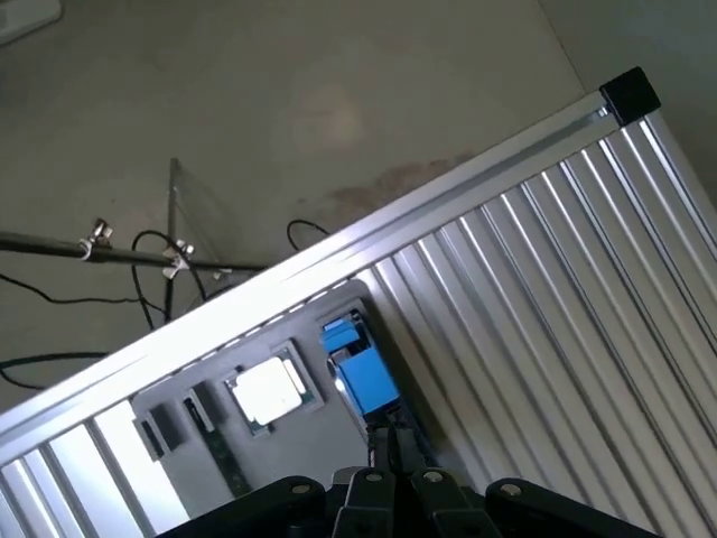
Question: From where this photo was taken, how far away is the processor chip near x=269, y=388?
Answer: Depth: 33.1 centimetres.

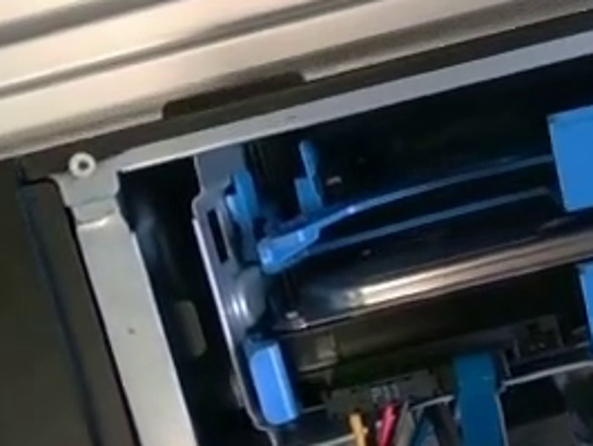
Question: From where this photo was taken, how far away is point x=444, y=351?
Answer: Depth: 18.7 centimetres.

